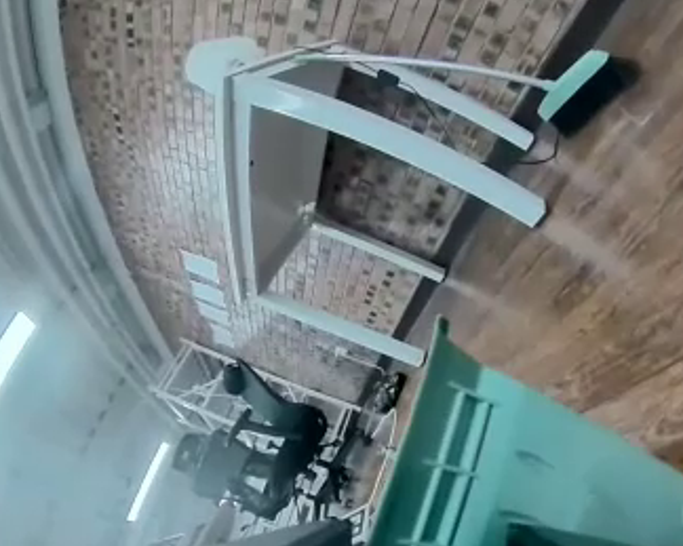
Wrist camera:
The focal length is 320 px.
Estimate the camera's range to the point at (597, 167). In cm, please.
45.0 centimeters.
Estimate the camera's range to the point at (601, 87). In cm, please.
50.2 centimeters.
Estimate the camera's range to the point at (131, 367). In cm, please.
326.4 centimeters.
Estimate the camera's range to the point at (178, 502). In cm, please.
361.2 centimeters.
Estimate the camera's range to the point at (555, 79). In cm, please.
83.1 centimeters.
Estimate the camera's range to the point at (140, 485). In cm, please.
342.5 centimeters.
